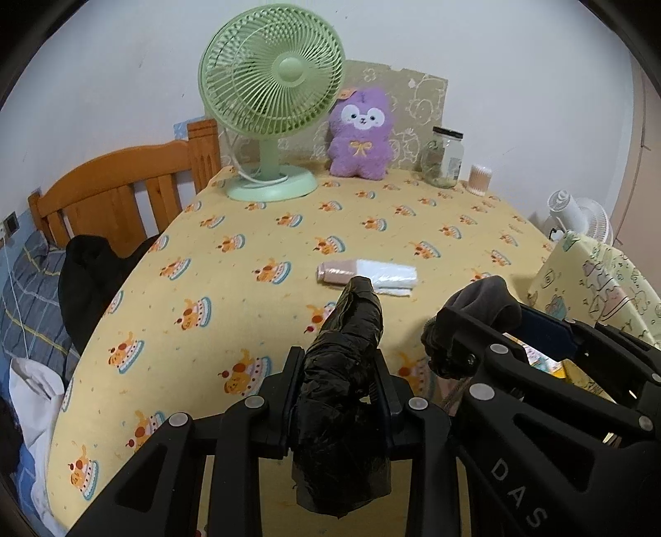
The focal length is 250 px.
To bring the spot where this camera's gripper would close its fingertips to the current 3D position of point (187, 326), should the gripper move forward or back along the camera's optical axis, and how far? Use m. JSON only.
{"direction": "forward", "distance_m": 0.057}

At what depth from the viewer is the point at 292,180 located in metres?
0.414

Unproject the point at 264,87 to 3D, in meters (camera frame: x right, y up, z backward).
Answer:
(-0.086, 0.250, -0.235)

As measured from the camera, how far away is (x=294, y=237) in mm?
300

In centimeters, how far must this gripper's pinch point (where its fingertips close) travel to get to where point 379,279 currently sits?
11.4

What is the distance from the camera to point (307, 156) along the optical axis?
0.562m

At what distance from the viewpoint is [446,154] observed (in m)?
0.462

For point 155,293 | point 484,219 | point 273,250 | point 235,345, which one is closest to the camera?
point 235,345

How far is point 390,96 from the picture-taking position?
1.533ft

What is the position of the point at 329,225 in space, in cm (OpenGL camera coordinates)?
(-0.5, 8.2, -32.7)

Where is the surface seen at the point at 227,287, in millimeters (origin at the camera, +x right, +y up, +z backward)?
(-101, 1, -227)

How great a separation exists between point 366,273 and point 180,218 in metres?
0.308

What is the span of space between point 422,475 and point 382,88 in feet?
2.171

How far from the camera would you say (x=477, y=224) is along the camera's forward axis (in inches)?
14.72

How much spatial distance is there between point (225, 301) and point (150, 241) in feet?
2.106

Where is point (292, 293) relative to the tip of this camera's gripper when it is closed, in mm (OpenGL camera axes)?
(-36, 31, -96)

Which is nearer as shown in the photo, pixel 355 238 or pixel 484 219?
pixel 355 238

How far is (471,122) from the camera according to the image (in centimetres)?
49.8

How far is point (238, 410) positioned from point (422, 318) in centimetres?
17.9

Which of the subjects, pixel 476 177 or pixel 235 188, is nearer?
pixel 235 188

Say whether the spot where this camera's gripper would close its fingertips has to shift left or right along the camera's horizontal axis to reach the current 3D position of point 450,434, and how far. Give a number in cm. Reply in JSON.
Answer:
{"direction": "right", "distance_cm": 3.1}

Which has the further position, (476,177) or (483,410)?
(476,177)

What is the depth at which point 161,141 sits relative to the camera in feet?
1.520

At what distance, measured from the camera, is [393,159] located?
0.576 metres

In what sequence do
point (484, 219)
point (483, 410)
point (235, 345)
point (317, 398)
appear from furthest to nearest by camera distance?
point (484, 219)
point (235, 345)
point (317, 398)
point (483, 410)

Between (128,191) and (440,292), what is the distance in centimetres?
79.9

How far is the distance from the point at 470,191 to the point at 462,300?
543 millimetres
